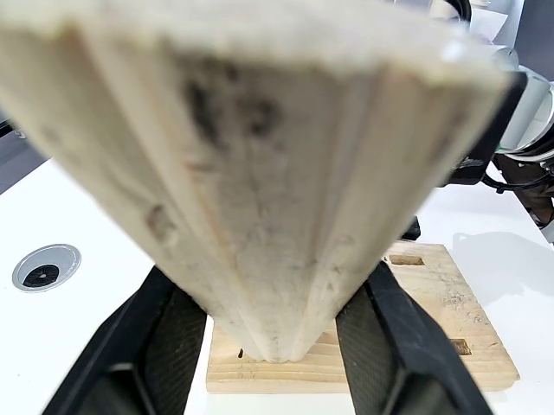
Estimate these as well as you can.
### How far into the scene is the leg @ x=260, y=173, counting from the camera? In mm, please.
I'd estimate 42 millimeters.

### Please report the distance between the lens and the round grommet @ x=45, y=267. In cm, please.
Approximately 25 centimeters.

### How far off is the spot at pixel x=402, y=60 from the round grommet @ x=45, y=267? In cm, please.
32 centimeters

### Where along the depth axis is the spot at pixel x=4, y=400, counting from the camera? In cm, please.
17 centimeters from the camera.

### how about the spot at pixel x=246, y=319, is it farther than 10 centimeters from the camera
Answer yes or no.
No.

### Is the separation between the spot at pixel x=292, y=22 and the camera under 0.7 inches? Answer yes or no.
No.

